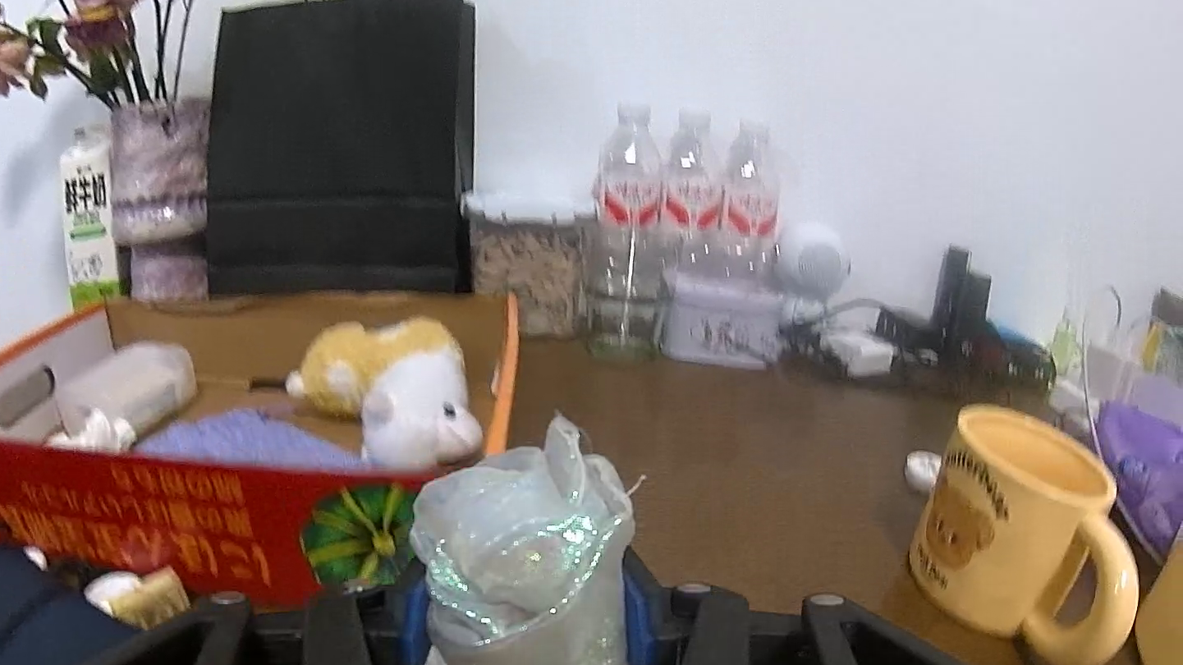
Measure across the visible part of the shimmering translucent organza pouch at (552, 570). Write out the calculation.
Physical span ≈ 3.9 cm
Opposite edges: (426, 570), (623, 570)
Apparent span = 623 - 426 = 197 px
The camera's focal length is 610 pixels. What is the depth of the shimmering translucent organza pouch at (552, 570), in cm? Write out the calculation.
Distance = focal length * physical span / apparent span = 610 * 3.9 / 197 = 12.1 cm
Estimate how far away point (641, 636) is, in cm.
10.0
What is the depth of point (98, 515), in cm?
20.6
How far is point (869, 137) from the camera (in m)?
0.56
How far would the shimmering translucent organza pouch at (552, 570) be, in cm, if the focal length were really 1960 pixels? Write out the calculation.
Distance = focal length * physical span / apparent span = 1960 * 3.9 / 197 = 38.8 cm
